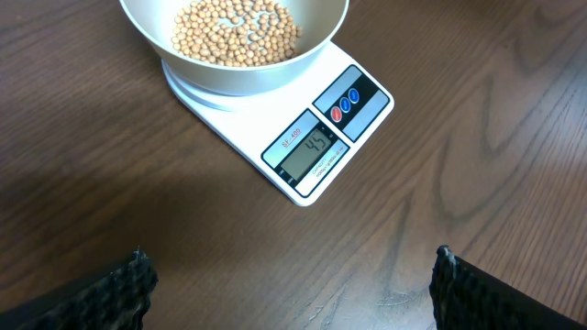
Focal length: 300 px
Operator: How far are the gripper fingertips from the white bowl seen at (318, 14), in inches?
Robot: 9.1 in.
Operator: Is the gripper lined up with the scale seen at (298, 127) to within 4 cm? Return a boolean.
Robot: True
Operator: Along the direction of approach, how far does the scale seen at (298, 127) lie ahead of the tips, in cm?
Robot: 19.0 cm.
